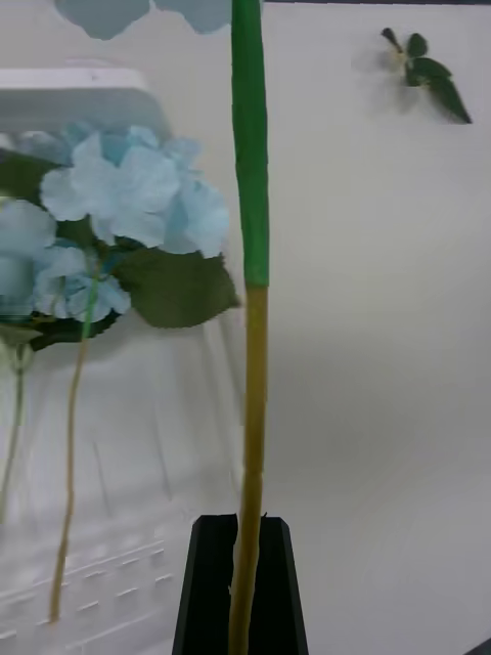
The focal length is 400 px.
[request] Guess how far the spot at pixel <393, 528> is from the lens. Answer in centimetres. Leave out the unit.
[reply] 40.5
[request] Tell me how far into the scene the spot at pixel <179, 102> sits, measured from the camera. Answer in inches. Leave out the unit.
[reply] 15.8
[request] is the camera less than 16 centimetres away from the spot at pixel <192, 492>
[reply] no
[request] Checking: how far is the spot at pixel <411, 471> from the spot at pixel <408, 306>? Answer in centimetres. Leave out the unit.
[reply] 17.6
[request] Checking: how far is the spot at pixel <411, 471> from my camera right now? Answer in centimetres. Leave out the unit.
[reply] 41.8
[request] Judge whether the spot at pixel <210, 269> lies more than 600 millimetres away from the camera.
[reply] no
